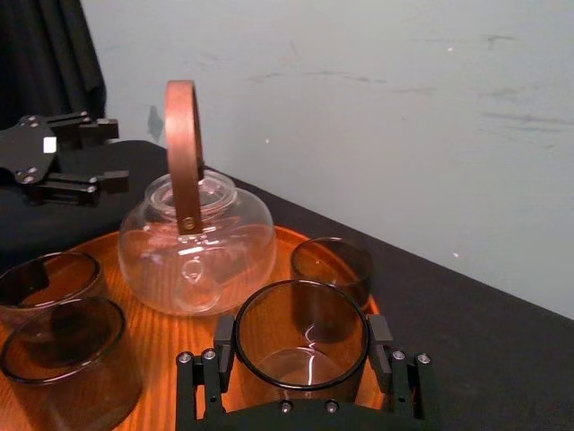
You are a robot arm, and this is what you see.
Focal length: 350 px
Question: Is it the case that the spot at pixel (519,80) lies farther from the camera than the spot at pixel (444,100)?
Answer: No.

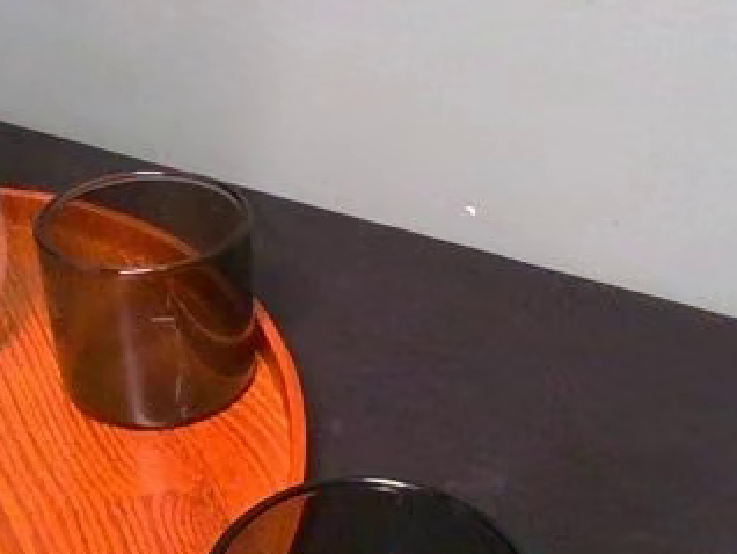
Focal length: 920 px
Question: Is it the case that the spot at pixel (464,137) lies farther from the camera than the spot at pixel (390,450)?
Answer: Yes.

